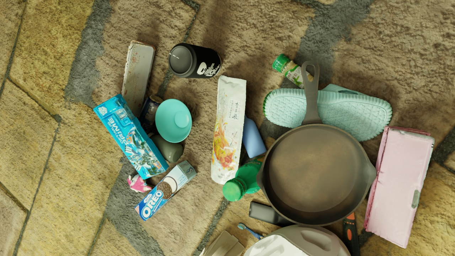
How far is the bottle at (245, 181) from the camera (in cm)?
75.7
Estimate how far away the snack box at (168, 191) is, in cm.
96.8
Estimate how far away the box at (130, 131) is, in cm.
92.4
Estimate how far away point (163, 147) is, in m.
0.92
